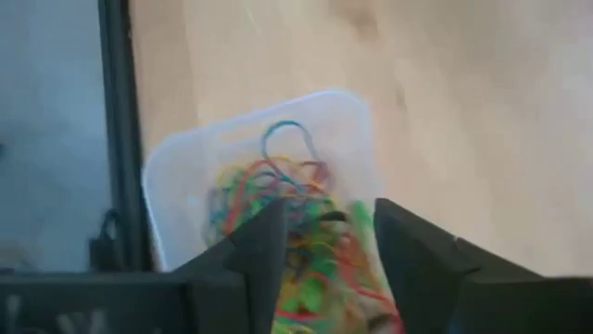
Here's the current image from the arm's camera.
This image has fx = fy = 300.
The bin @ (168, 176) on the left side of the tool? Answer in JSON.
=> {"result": true}
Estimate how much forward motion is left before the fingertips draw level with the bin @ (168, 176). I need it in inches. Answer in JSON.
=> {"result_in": 5.0}
